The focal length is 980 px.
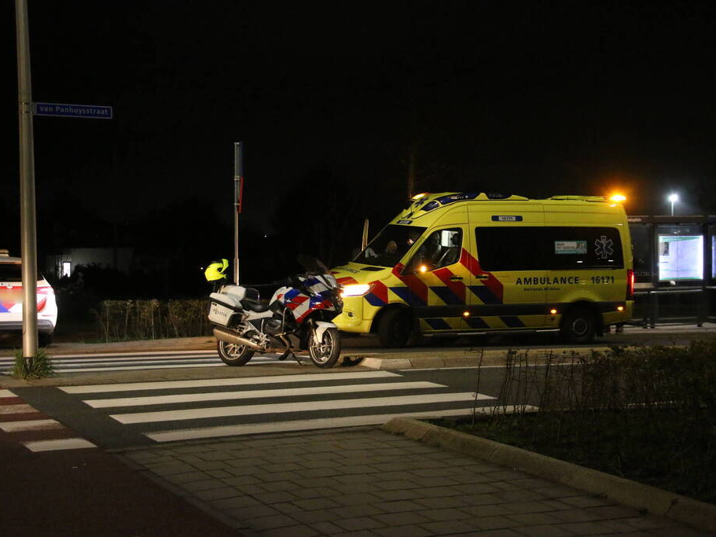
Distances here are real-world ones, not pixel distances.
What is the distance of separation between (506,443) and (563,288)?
10685 millimetres

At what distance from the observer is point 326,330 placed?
13923 millimetres

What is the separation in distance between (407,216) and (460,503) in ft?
38.6

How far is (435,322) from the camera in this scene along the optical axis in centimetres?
1748

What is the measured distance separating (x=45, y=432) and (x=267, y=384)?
3726 millimetres

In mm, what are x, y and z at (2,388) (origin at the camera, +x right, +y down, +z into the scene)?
(-4230, 1432, 11757)

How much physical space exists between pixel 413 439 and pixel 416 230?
30.0 feet

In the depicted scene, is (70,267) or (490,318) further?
(70,267)

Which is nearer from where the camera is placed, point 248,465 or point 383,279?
point 248,465

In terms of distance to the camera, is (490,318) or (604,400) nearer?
(604,400)

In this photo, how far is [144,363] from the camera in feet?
50.8

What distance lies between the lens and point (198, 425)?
377 inches

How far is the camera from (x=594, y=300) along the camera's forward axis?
1870 cm

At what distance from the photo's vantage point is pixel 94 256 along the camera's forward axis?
7646 cm

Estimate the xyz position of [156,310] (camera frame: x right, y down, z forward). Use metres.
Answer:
(-4.32, 0.91, 21.15)

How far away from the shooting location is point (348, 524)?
604cm

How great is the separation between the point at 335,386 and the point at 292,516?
19.9ft

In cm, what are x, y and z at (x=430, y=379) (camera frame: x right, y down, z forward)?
(97, 148, 1313)

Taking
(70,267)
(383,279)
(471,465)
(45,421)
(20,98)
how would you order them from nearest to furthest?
(471,465), (45,421), (20,98), (383,279), (70,267)

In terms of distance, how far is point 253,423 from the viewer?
31.7 feet

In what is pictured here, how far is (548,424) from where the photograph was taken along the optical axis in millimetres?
8529

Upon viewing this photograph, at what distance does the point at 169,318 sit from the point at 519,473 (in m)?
14.7

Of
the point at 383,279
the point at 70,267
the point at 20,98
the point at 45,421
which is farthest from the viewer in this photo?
the point at 70,267
